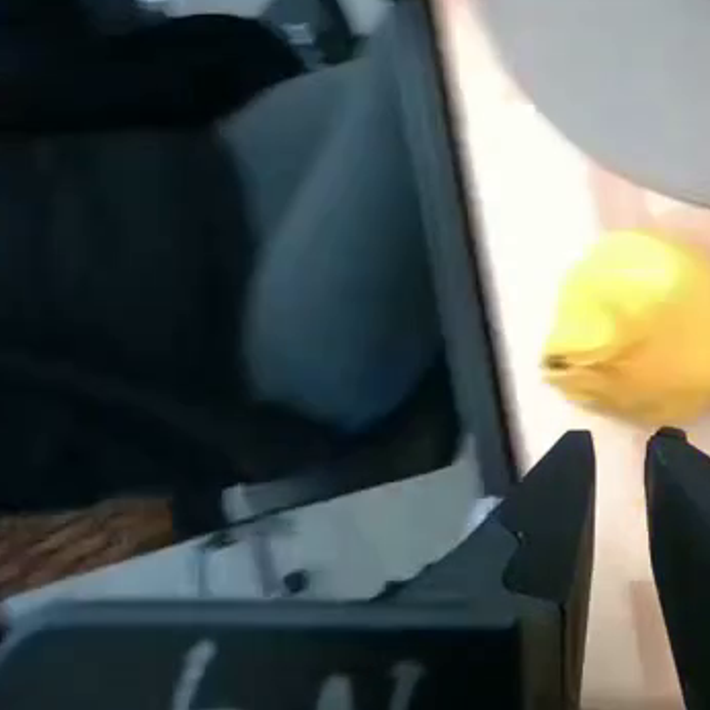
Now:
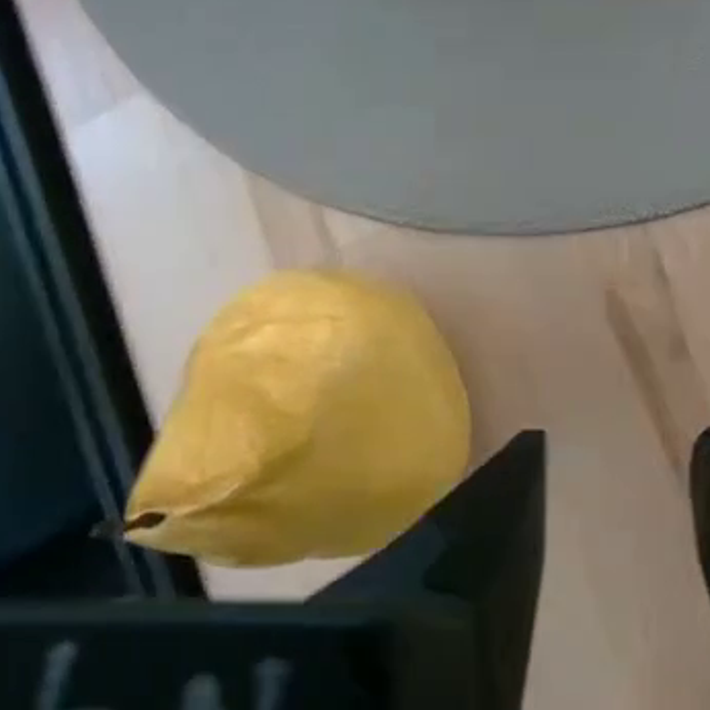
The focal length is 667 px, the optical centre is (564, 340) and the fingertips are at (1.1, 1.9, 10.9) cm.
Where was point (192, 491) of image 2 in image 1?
[587, 353]
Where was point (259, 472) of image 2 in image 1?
[619, 351]
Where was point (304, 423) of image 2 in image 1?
[644, 327]
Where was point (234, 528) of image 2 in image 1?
[604, 380]
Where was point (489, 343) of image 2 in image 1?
out of view
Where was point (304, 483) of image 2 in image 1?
[641, 364]
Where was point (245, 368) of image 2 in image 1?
[606, 288]
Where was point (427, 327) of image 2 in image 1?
out of view
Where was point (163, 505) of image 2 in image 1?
[570, 358]
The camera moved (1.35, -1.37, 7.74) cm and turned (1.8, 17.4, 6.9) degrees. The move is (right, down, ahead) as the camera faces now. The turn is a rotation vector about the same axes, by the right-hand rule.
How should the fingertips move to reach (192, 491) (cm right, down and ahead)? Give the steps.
In image 1: (587, 353)
Lens distortion: small
Corrected for the turn = (587, 353) rotated by (-1.8, -17.4, -6.9) degrees = (383, 385)
Shift in x = 383 − 192 = 191 px
Pixels from centre = 383 − 564 = -181 px
Depth = (focal length × move right − pixels from centre × move ahead) ÷ shift = (667 × 1.35 − (-181) × 7.74) ÷ 191 = (900.45 − (-1400.94)) ÷ 191 = 2301.39 ÷ 191 = 12.0 cm
Right of the camera = (x − centre x) × depth ÷ focal length = (192 − 564) × 12.0 ÷ 667 = -6.7 cm
Down from the camera = (y − centre y) × depth ÷ focal length = (491 − 340) × 12.0 ÷ 667 = 2.7 cm
From the fingertips = (right, down, depth) − fingertips = (-6.7, 2.7, 12.0) − (1.1, 1.9, 10.9) = (-7.8, 0.8, 1.1) cm
Between the fingers? no
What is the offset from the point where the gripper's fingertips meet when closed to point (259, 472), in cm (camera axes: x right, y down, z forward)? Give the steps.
In image 1: (619, 351)
Lens distortion: small
Corrected for the turn = (619, 351) rotated by (-1.8, -17.4, -6.9) degrees = (417, 378)
Shift in x = 417 − 259 = 158 px
Pixels from centre = 417 − 564 = -147 px
Depth = (focal length × move right − pixels from centre × move ahead) ÷ shift = (667 × 1.35 − (-147) × 7.74) ÷ 158 = (900.45 − (-1137.78)) ÷ 158 = 2038.23 ÷ 158 = 12.9 cm
Right of the camera = (x − centre x) × depth ÷ focal length = (259 − 564) × 12.9 ÷ 667 = -5.9 cm
Down from the camera = (y − centre y) × depth ÷ focal length = (472 − 340) × 12.9 ÷ 667 = 2.6 cm
From the fingertips = (right, down, depth) − fingertips = (-5.9, 2.6, 12.9) − (1.1, 1.9, 10.9) = (-7.0, 0.7, 2.0) cm
Between the fingers? no
